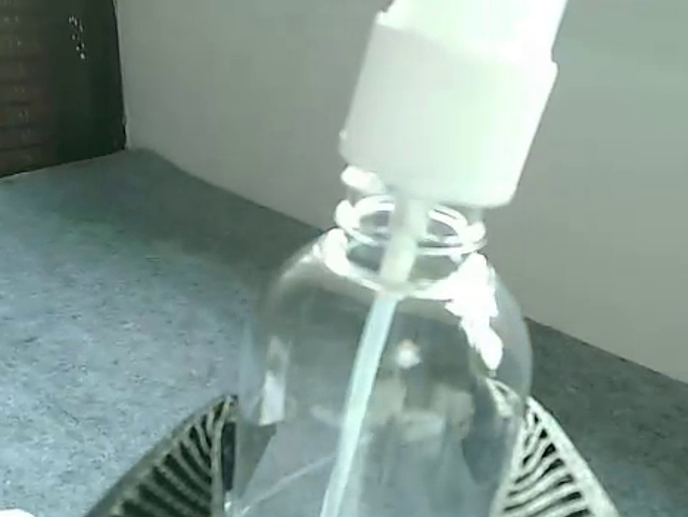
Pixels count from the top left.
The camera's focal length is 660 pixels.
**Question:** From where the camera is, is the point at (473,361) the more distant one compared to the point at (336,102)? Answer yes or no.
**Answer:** no

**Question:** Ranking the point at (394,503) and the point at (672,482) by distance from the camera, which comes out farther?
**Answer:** the point at (672,482)

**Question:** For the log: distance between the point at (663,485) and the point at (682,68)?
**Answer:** 26.3cm

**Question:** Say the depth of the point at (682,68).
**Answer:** 43.2cm

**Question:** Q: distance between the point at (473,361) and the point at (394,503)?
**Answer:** 2.5cm

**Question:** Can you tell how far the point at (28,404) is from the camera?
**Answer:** 38.1cm

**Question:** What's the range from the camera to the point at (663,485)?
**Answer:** 37.5cm

